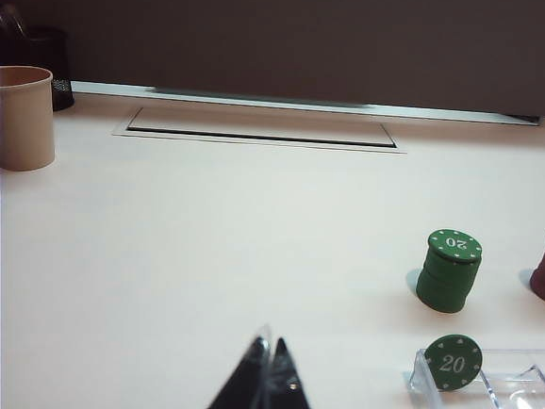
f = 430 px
L/R of the box at (527, 385) w.r.t. gripper: right
tool tip to the beige cup at (25, 117) (cm): 43
the box at (527, 385) forward offset from fingertips along the approach axis (cm): 12
